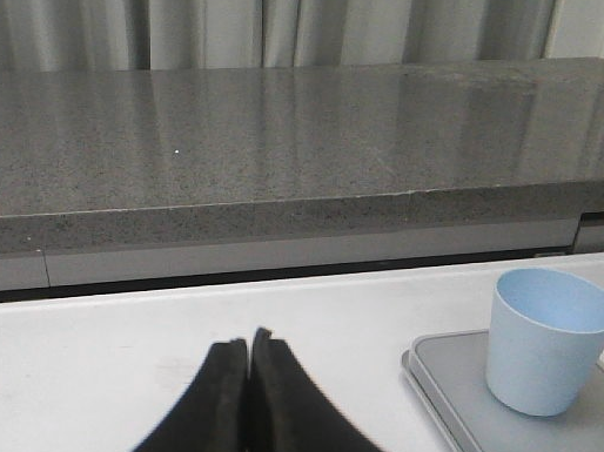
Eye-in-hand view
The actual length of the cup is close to 10.0 centimeters.
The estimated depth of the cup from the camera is 35.1 centimeters.
